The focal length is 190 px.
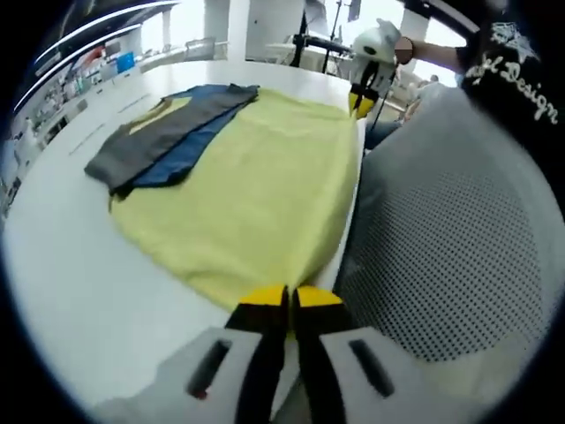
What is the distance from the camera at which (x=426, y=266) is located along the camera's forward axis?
0.093 m

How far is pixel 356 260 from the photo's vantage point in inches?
6.12

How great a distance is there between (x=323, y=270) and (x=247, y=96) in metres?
0.326

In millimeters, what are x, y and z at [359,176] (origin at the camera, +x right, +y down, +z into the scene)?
(93, -43, 231)

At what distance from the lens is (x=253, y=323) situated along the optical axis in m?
0.071

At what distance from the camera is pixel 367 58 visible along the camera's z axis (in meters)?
0.220

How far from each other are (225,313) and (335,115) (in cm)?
33.9

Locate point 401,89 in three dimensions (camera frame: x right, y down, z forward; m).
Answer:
(2.512, -2.675, 2.990)

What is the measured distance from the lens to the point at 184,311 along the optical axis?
0.106 metres

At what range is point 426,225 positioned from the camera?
0.352 feet

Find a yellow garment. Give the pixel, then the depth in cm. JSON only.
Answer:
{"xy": [256, 190], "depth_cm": 18.2}

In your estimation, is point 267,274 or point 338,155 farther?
point 338,155

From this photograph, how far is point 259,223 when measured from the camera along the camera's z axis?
16.1 cm

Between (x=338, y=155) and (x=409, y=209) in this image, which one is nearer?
(x=409, y=209)

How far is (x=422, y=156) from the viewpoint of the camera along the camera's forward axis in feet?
0.451

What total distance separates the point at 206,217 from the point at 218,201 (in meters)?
0.021

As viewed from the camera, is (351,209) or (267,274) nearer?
(267,274)

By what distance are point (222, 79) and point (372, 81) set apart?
400 mm

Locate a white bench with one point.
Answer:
(79, 291)
